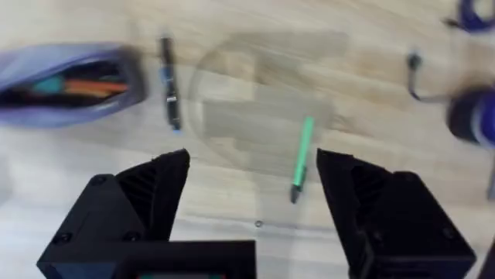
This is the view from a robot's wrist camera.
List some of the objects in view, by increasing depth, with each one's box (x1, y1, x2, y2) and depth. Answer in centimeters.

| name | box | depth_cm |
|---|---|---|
| blue pencil case | [0, 43, 146, 127] | 35.5 |
| orange pencil | [65, 79, 128, 91] | 35.8 |
| black pen | [160, 36, 181, 132] | 39.3 |
| dark blue cylindrical object | [447, 86, 495, 147] | 42.2 |
| black cable | [407, 52, 450, 103] | 43.2 |
| green pen | [290, 117, 315, 204] | 44.6 |

